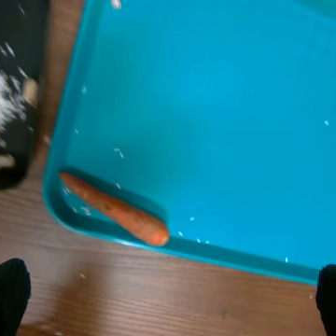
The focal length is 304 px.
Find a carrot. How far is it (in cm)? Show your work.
Pixel: (116, 207)
Edges: (59, 175), (168, 240)
Size in pixels = √((168 − 59)² + (240 − 175)²) = 127 px
Physical size ≈ 12.9 cm
Depth = focal length × physical size / size in pixels = 304 × 12.9 / 127 = 30.9 cm
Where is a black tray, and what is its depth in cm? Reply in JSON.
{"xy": [36, 47], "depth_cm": 27.6}
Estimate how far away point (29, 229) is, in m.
0.32
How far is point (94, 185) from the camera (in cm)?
31.8
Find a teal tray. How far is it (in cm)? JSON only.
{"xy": [267, 111], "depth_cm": 32.5}
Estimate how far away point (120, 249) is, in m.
0.34
